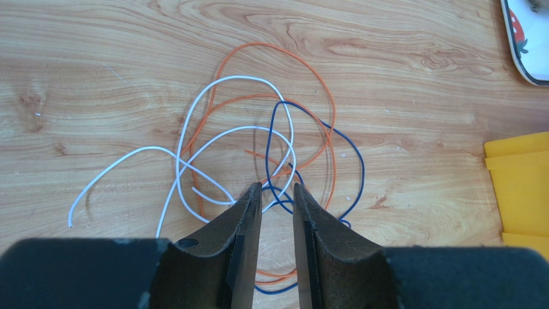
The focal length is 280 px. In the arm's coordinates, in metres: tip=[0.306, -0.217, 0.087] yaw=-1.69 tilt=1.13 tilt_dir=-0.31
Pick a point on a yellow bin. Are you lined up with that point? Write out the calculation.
Yellow bin: pixel (517, 155)
Going straight down, the gripper lands at: (241, 200)
Error right in the image ≈ 0.295 m
Error up in the image ≈ 0.056 m
Image right, in the arm's axes = (cos(yaw), sin(yaw)) = (cos(-1.69), sin(-1.69)) = (-0.119, -0.993)
Image up, in the arm's axes = (-sin(yaw), cos(yaw)) = (0.993, -0.119)
Move = error right × image right + error up × image up = 0.295 × (-0.119, -0.993) + 0.056 × (0.993, -0.119) = (0.021, -0.300) m
Goal = tip + move = (0.306, -0.217) + (0.021, -0.300) = (0.327, -0.517) m
Distance to move = √(0.021² + (-0.300)²) = 0.301 m
Lined up (within 0.02 m)? 0.301 ≥ 0.02, so no
